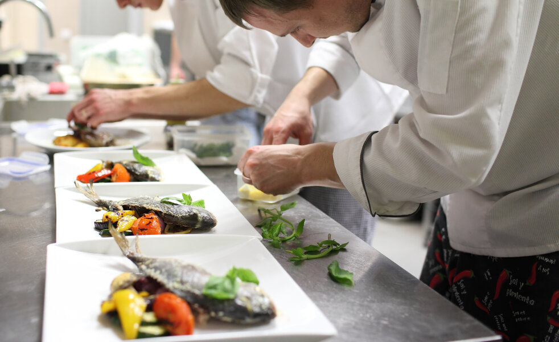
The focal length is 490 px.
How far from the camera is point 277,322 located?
658 mm

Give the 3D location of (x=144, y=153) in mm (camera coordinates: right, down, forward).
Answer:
(-425, -55, 1535)

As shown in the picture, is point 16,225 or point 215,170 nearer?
point 16,225

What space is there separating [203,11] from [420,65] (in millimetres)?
1153

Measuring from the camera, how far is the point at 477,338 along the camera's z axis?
654 millimetres

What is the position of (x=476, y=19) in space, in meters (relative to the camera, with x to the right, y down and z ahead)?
(0.29, -0.23, 0.73)

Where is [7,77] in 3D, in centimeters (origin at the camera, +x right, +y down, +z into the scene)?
(-183, -62, 327)

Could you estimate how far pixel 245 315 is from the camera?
65 centimetres

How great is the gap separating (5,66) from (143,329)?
3.60 meters

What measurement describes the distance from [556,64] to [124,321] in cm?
84

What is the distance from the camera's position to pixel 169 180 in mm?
1366

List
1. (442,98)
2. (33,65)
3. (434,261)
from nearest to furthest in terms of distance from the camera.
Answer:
(442,98) → (434,261) → (33,65)

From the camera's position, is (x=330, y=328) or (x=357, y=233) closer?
(x=330, y=328)

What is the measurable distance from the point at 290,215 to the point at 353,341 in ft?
1.68

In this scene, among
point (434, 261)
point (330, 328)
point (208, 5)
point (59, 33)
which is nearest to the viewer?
point (330, 328)

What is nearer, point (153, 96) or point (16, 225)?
point (16, 225)

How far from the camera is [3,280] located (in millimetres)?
788

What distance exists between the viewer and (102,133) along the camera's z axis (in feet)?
5.82

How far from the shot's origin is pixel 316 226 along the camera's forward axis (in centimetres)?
108

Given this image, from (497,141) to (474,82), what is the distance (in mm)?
100

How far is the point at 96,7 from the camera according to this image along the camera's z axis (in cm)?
707

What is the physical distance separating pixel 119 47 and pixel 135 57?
0.12m

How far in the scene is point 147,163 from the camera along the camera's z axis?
1.37 metres
